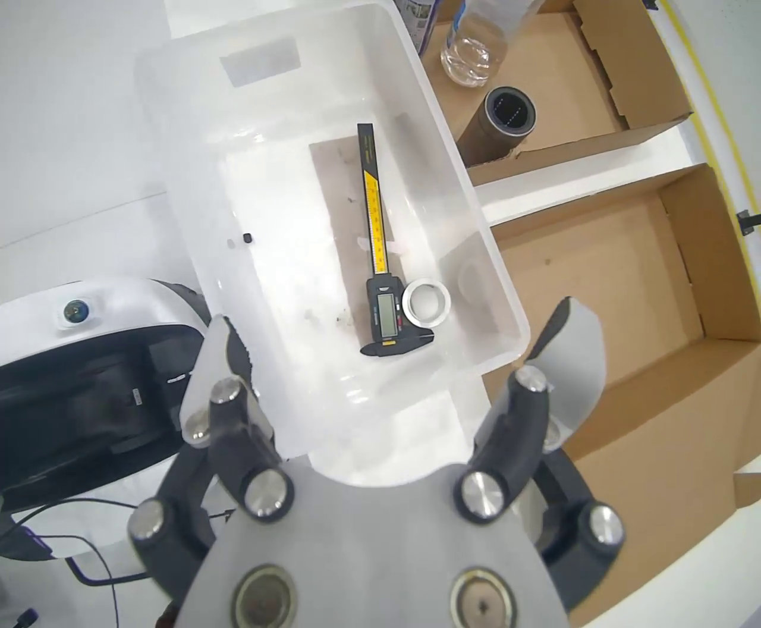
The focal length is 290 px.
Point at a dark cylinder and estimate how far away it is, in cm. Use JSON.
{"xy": [500, 118], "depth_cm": 26.3}
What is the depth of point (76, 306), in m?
0.55
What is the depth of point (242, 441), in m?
0.07
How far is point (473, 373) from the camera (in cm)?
19.6
